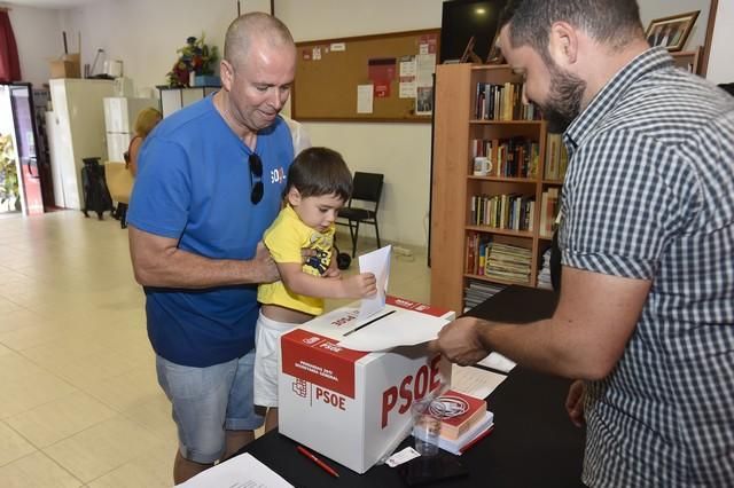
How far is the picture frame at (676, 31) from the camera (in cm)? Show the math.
Opposite edges: (645, 31), (696, 21)
Physical size: about 30.1 cm
Size in pixels = sqrt((696 - 645)^2 + (31 - 21)^2) = 52 px
Focal length: about 550 px
Depth = focal length * physical size / size in pixels = 550 * 30.1 / 52 = 318.4 cm
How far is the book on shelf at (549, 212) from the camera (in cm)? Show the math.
Opposite edges: (551, 187), (547, 238)
Physical size: about 35.0 cm
Size in pixels = sqrt((551 - 547)^2 + (238 - 187)^2) = 51 px
Depth = focal length * physical size / size in pixels = 550 * 35.0 / 51 = 377.5 cm
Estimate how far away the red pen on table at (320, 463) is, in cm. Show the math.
Opposite edges: (297, 446), (338, 477)
Physical size: about 10.7 cm
Size in pixels = sqrt((338 - 297)^2 + (477 - 446)^2) = 51 px
Depth = focal length * physical size / size in pixels = 550 * 10.7 / 51 = 115.4 cm
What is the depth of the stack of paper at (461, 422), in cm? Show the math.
Opposite edges: (460, 392), (460, 455)
Physical size: about 13.8 cm
Size in pixels = 455 - 392 = 63 px
Depth = focal length * physical size / size in pixels = 550 * 13.8 / 63 = 120.5 cm
